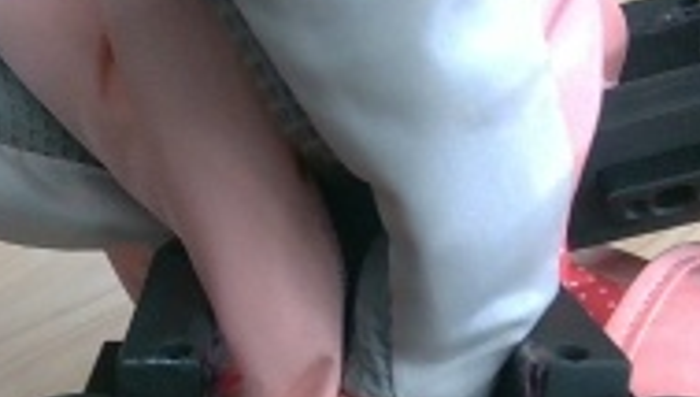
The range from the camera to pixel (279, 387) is 3.2 inches.
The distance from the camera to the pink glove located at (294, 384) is 3.2 inches.
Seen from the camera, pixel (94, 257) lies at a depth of 11.4 inches.
